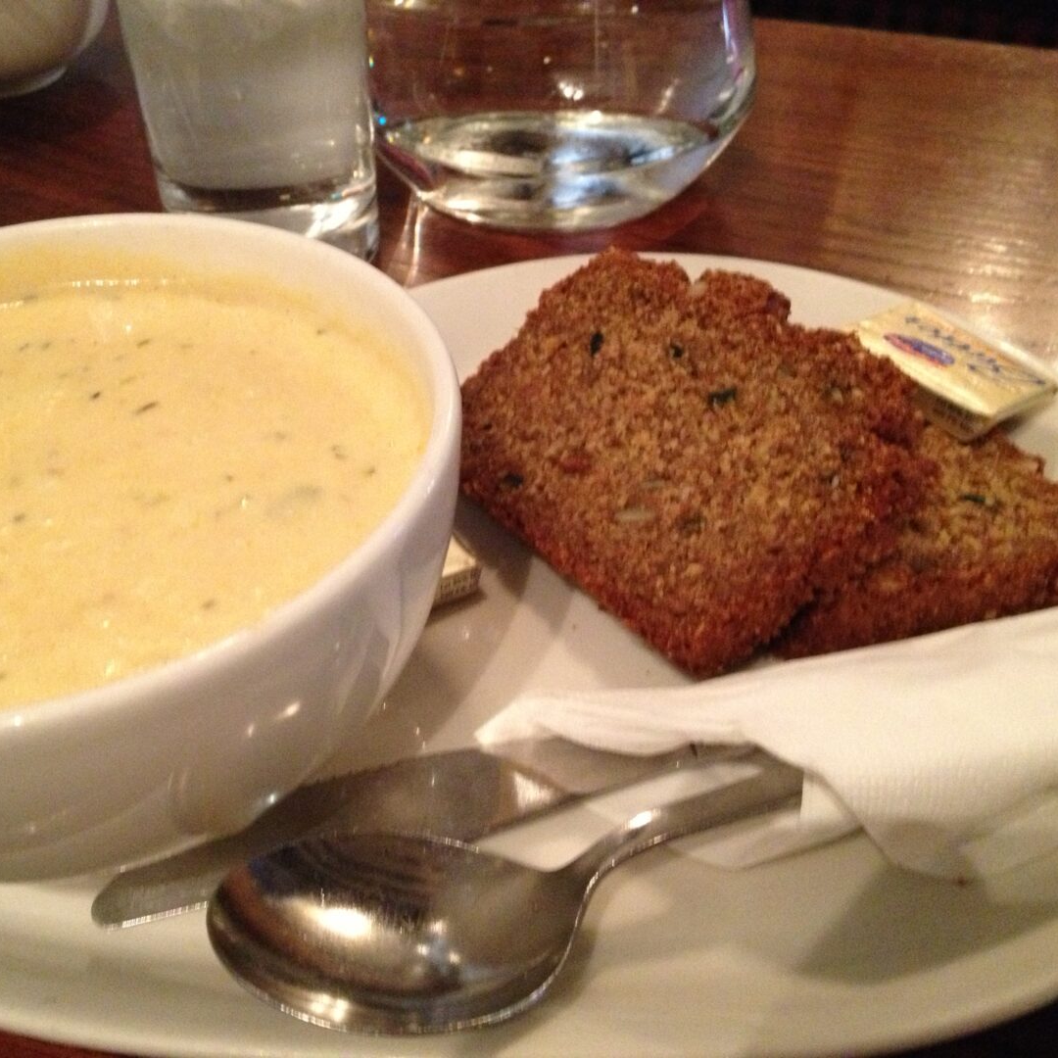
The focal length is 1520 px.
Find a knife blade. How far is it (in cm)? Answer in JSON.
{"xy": [390, 805], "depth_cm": 27.0}
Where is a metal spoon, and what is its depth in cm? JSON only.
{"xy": [431, 919], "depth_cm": 25.2}
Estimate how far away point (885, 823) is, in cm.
24.3
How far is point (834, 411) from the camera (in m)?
0.32
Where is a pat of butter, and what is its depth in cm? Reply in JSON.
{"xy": [956, 368], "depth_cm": 35.0}
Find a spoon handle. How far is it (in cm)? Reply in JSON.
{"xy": [691, 817], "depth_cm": 25.9}
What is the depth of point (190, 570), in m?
0.25
